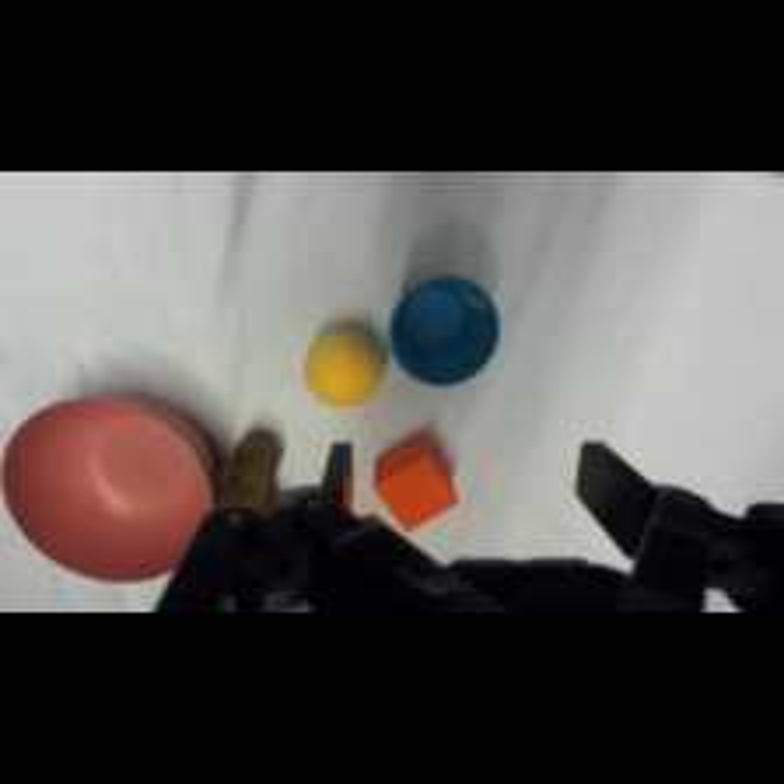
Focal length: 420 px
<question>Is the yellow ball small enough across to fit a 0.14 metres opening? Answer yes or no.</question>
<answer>Yes</answer>
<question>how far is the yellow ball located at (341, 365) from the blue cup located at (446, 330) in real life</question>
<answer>0.108 metres</answer>
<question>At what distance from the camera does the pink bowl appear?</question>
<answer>0.417 metres</answer>
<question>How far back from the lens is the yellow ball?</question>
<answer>0.331 metres</answer>
